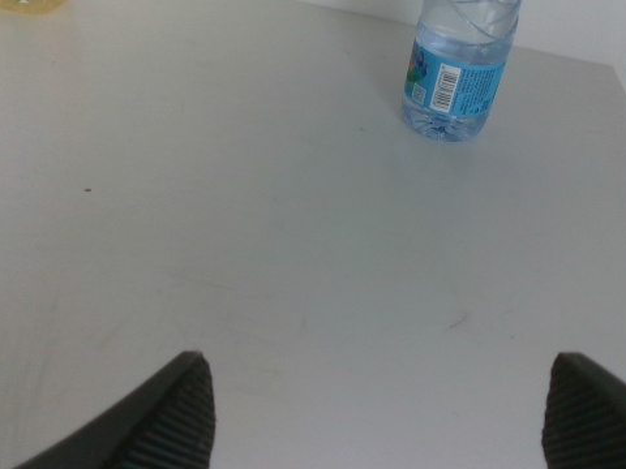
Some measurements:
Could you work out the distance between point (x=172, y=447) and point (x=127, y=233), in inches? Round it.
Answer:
It's about 9 inches.
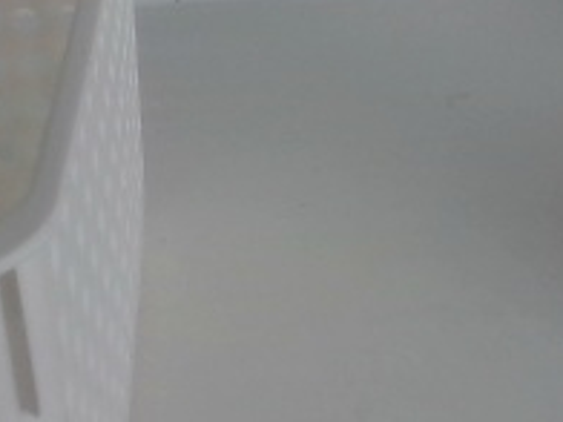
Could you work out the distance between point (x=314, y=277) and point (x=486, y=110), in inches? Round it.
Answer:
It's about 5 inches.
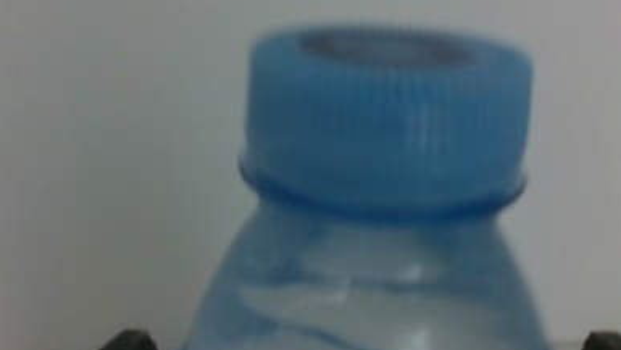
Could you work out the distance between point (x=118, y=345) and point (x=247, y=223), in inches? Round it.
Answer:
It's about 7 inches.
